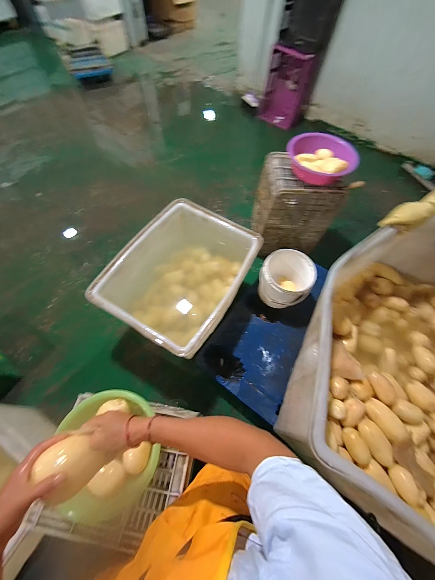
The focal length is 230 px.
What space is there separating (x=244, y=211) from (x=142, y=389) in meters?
1.92

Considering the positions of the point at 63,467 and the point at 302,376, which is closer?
the point at 63,467

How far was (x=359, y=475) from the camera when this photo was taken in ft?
1.69

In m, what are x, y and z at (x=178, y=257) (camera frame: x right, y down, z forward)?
(-0.244, -0.207, 1.412)

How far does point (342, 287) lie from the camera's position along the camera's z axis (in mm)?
1092

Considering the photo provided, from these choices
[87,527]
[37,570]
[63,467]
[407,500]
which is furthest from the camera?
[37,570]

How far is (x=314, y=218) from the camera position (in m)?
1.44

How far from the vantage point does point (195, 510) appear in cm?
42.4

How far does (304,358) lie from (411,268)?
0.82 m

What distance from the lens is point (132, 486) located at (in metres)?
0.58

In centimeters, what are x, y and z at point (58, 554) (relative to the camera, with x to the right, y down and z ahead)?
(-66.5, 111.0, 94.5)

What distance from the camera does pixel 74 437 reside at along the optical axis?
0.40 metres

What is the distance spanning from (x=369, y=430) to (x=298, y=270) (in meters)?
0.81

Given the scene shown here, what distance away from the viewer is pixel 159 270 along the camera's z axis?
138.7cm

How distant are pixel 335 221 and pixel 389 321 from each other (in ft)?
3.78

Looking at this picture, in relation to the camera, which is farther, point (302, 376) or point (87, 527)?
point (302, 376)

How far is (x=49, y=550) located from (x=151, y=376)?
805mm

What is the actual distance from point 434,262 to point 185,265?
51.62 inches

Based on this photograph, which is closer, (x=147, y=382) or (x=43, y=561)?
(x=43, y=561)

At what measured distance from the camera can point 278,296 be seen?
51.59 inches

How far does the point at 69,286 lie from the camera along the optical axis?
61.03 inches

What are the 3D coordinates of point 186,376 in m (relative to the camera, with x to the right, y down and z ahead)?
(-0.216, 0.606, 1.582)

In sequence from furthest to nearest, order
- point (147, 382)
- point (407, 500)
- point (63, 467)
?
point (147, 382) → point (407, 500) → point (63, 467)
